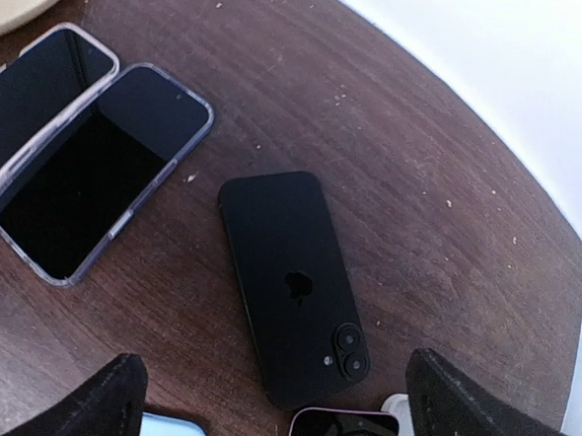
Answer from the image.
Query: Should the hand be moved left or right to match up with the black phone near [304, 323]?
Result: right
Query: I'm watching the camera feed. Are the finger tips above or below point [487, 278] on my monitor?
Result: below
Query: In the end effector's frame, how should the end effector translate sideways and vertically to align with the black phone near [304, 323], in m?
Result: right 0.018 m, down 0.059 m
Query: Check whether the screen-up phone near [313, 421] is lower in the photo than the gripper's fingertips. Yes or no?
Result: yes
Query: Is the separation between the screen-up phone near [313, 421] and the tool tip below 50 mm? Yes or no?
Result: no
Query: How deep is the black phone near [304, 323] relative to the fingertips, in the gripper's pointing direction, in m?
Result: 0.082 m
